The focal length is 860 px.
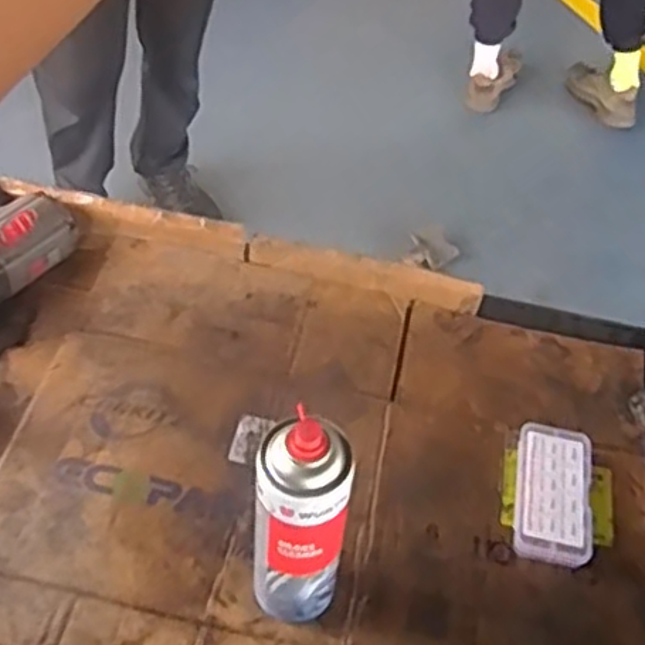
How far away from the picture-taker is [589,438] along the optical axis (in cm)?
81.2

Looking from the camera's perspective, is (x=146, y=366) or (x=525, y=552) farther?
(x=146, y=366)

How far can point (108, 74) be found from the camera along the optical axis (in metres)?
1.65

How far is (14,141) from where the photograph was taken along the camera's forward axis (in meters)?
2.11

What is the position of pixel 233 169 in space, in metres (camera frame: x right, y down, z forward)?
(-0.252, -0.433, 2.399)

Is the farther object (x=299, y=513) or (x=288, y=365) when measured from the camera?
(x=288, y=365)

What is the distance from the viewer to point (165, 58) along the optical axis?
177.6cm

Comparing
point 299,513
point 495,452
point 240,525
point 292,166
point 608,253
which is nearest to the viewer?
point 299,513

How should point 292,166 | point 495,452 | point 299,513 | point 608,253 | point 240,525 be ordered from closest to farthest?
1. point 299,513
2. point 240,525
3. point 495,452
4. point 608,253
5. point 292,166

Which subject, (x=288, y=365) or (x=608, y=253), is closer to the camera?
(x=288, y=365)

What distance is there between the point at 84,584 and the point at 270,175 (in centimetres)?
182.4

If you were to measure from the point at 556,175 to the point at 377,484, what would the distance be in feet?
5.75

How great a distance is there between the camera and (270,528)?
1.980ft

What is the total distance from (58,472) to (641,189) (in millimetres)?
1932

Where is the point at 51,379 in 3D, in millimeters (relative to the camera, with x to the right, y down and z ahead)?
(-258, 54, 824)

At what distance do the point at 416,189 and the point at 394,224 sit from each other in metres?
0.12

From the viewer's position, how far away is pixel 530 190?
230.2 cm

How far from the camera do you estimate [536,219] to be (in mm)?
2232

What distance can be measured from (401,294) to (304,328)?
0.363 ft

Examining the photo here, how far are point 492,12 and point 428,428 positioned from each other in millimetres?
1769

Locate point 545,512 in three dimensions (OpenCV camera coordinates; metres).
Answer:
(0.193, 0.164, 0.756)

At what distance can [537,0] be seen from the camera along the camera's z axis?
8.315 feet

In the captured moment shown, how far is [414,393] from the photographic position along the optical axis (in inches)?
33.64
